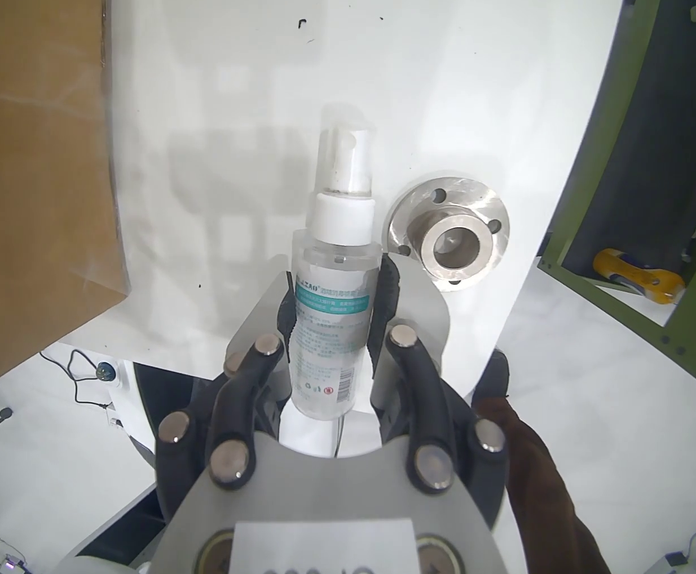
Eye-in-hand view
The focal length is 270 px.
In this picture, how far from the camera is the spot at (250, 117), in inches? 4.7 in
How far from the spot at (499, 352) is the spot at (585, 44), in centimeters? 94.4 cm
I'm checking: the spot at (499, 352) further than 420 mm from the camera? yes
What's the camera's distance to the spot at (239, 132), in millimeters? 123 mm
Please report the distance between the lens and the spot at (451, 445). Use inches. 2.5 in
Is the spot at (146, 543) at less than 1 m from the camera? yes
